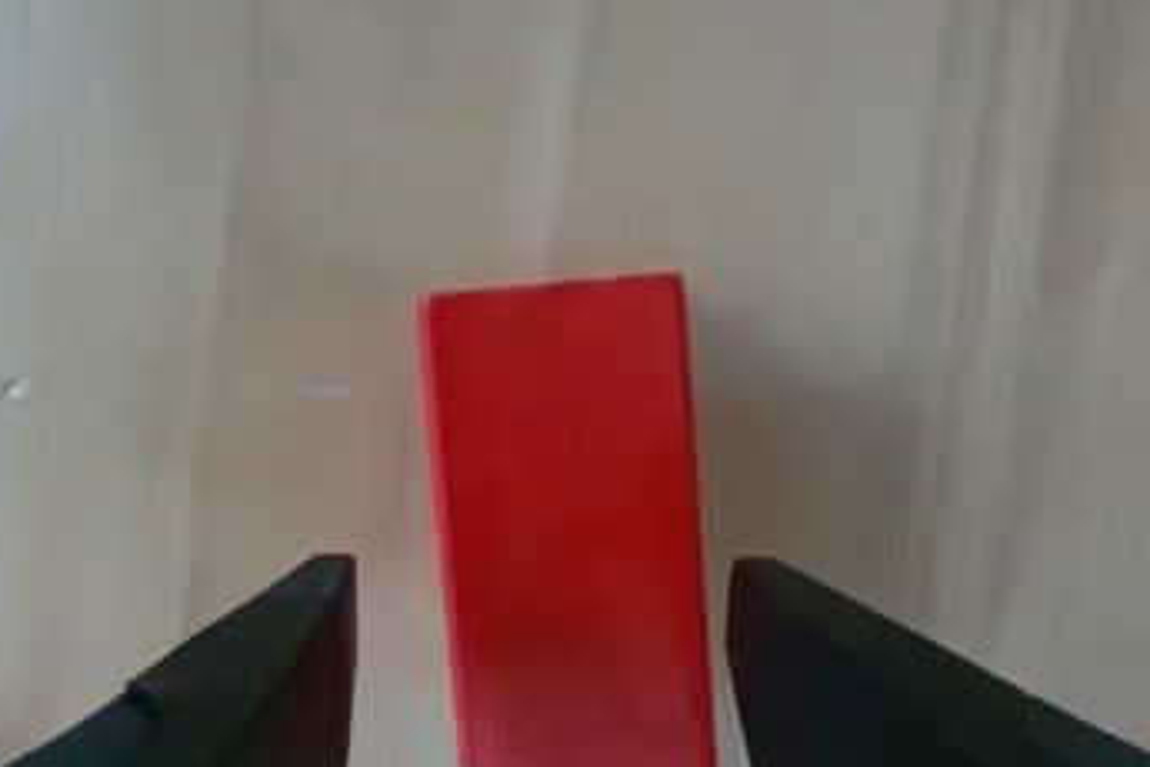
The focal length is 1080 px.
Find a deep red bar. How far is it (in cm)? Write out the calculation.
Location: (558, 541)
Opposite edges: (440, 557), (703, 536)
Size in the image = √((703 − 440)² + (557 − 536)²) = 264 px
Physical size ≈ 2.9 cm
Depth = focal length × physical size / size in the image = 1080 × 2.9 / 264 = 11.9 cm
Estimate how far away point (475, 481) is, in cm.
11.9
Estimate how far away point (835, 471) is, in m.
0.148
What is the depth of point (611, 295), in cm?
11.7
